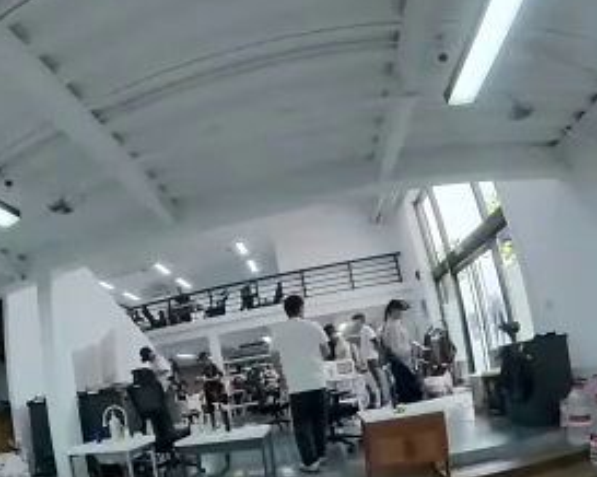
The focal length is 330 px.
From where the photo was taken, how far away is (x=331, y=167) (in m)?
3.211

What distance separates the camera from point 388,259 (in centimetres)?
646.2

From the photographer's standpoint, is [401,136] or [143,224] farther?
[143,224]

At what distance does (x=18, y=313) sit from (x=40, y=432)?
1570 mm

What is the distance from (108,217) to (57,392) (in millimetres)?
1838

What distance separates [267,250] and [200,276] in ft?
4.576

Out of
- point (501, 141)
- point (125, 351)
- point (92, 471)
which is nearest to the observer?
point (92, 471)

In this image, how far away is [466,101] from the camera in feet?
6.894

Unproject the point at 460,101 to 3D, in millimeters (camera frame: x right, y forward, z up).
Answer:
(991, 2095, 880)

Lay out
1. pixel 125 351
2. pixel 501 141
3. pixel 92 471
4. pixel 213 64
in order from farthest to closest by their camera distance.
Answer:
pixel 125 351, pixel 501 141, pixel 92 471, pixel 213 64

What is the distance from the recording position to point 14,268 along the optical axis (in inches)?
115.35

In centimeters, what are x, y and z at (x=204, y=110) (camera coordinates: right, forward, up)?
(-59.9, 227.5, 89.0)

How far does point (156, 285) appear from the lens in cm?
611.3

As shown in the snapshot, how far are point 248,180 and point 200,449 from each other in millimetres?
2385

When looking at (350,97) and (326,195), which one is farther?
(326,195)

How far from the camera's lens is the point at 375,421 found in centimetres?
214.6

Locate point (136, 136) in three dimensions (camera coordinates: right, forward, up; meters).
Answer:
(-1.093, 2.267, 0.777)

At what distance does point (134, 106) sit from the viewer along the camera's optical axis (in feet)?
6.695

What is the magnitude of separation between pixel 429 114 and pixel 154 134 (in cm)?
209.9

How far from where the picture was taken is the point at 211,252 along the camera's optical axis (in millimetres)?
6308

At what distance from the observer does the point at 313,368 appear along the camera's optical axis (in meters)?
2.758

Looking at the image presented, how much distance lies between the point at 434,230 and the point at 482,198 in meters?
1.188

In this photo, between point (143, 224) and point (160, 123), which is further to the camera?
point (143, 224)
